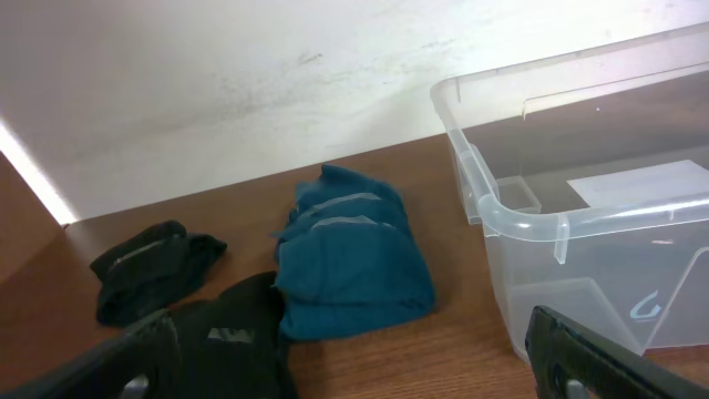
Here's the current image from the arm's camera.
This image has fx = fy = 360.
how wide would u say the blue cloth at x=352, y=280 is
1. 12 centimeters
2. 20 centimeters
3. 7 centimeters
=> 1
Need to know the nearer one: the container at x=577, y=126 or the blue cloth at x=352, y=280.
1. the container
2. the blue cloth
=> 2
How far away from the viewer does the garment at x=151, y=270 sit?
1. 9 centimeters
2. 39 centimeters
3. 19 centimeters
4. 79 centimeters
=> 2
